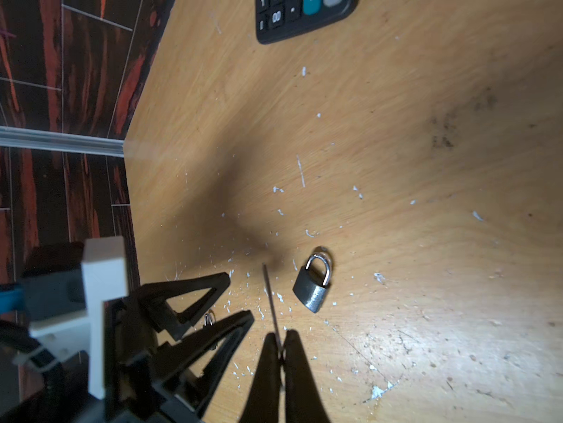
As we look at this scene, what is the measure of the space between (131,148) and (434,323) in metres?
0.816

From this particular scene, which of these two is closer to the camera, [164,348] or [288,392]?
[288,392]

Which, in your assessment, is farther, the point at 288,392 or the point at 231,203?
the point at 231,203

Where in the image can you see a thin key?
(270, 293)

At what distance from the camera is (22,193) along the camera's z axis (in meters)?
0.661

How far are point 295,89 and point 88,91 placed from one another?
25.59 inches

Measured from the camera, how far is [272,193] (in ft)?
0.867

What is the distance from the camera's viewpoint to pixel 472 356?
0.144 m

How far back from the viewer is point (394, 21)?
163 mm

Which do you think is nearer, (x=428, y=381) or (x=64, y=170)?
(x=428, y=381)

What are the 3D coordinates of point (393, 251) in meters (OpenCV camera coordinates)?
(0.083, 0.027, 0.174)

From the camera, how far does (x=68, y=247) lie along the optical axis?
0.455 feet

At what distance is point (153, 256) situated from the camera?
0.606m

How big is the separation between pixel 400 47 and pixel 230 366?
39.4 centimetres

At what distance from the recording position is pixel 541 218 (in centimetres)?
12.0

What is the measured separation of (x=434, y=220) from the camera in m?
0.154

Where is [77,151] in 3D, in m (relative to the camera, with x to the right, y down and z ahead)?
(-0.667, -0.186, 0.769)

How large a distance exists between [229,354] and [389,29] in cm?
26.5
